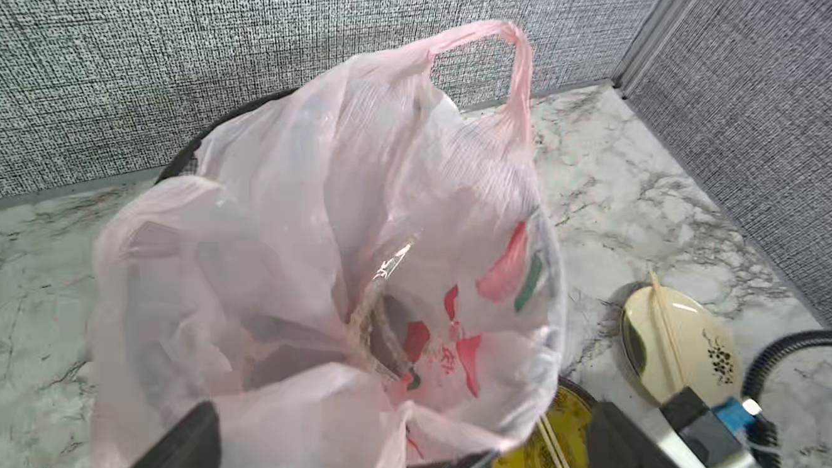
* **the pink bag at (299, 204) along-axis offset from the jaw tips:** 19.5 cm
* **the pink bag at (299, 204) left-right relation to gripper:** left
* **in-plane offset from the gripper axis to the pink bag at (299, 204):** left 6.7 cm and down 5.8 cm
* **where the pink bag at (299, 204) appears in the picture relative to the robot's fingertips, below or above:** above
